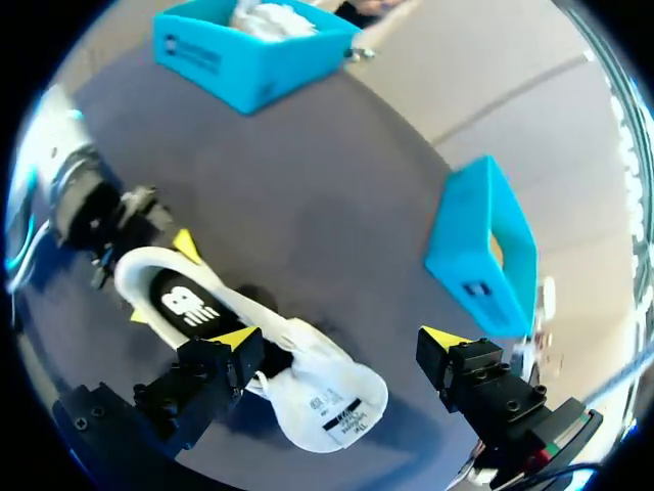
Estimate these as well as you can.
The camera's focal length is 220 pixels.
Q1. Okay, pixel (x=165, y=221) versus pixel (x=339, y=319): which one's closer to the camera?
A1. pixel (x=165, y=221)

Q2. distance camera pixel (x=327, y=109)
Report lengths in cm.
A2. 35.9

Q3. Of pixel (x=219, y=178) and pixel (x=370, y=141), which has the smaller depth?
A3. pixel (x=219, y=178)

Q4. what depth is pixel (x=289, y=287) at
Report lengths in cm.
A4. 27.2

